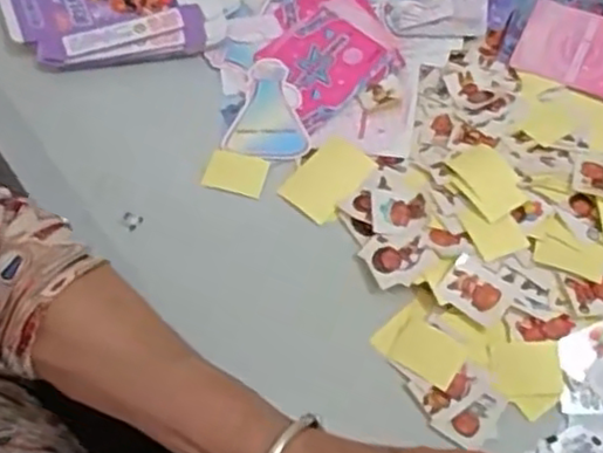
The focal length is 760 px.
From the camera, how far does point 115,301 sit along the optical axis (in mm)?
364

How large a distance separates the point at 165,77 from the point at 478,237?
0.247 metres

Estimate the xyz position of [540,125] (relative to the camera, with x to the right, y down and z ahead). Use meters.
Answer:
(0.158, -0.067, 0.507)

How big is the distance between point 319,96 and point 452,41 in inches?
4.31

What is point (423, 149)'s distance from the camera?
51.0 centimetres

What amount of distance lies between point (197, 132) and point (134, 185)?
0.060 m

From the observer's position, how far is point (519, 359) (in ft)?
1.449

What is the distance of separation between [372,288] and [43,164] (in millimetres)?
231

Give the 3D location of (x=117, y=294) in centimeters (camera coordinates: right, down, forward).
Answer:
(-8.9, 3.3, 36.9)

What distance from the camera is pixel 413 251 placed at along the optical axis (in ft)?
1.529

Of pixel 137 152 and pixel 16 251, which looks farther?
pixel 137 152

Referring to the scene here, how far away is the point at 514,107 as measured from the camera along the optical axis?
51.8 centimetres

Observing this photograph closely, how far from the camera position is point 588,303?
1.450 ft

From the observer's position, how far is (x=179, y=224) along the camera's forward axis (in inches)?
19.18

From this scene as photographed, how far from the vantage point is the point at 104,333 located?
0.351 m

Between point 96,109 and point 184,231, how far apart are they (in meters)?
0.118

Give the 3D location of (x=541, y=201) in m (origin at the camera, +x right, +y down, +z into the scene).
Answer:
(0.149, -0.015, 0.476)

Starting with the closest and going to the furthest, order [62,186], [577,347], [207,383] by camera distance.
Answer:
[207,383]
[577,347]
[62,186]

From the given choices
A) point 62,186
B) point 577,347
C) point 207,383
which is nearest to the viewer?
point 207,383

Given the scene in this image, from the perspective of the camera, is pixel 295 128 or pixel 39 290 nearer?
pixel 39 290

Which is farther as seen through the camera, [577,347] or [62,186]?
[62,186]

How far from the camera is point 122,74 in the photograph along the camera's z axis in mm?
547

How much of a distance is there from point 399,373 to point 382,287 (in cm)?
5.4
